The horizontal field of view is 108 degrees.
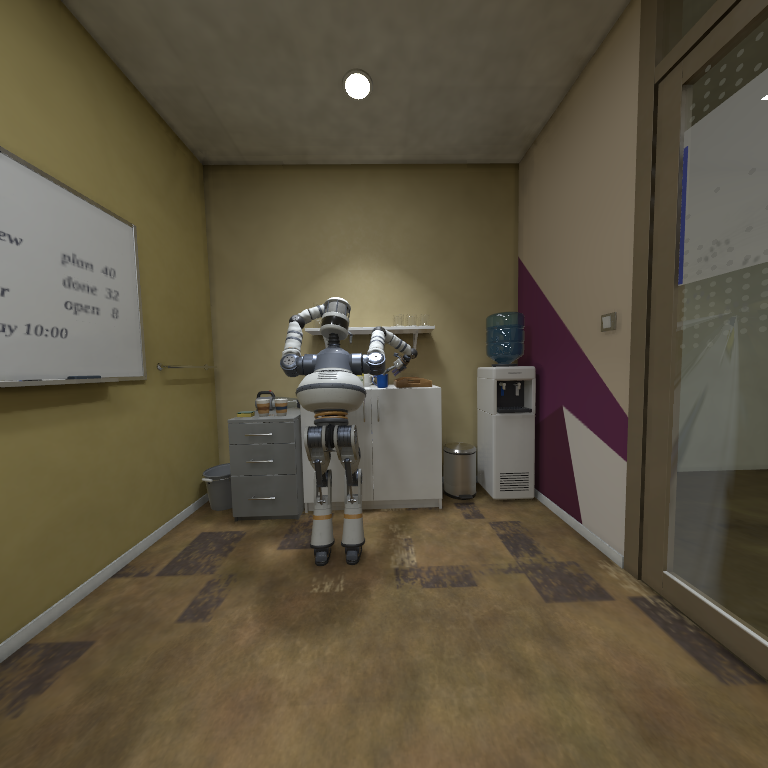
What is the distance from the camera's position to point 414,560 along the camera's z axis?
1401mm

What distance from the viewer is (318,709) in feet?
2.61

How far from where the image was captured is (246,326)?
2210 millimetres

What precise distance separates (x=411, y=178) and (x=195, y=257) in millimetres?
1765

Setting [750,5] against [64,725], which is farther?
[750,5]

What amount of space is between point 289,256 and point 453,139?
146.2 cm

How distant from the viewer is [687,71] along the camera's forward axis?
101.2 cm

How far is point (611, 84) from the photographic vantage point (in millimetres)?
1325

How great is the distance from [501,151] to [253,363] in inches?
99.16

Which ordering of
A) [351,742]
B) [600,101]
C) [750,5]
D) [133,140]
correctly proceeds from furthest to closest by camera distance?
1. [133,140]
2. [600,101]
3. [750,5]
4. [351,742]

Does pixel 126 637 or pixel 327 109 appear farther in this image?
pixel 327 109

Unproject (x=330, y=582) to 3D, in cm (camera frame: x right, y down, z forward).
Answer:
(-24.8, 92.1, 126.8)

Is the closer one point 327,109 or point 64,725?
point 64,725

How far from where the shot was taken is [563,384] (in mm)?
1716

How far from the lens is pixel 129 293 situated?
146.3 centimetres

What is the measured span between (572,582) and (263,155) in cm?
325.4

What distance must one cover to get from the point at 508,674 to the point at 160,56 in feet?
10.07

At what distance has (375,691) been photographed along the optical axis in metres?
0.84

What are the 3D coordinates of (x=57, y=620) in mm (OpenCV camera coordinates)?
(-1315, 953, 1101)

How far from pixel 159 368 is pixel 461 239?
2324mm

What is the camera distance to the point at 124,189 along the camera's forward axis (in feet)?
4.79

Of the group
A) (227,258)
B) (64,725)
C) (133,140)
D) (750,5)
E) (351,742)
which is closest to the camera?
(351,742)

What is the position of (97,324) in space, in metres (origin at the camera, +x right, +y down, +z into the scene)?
(-1.354, -0.281, 1.292)
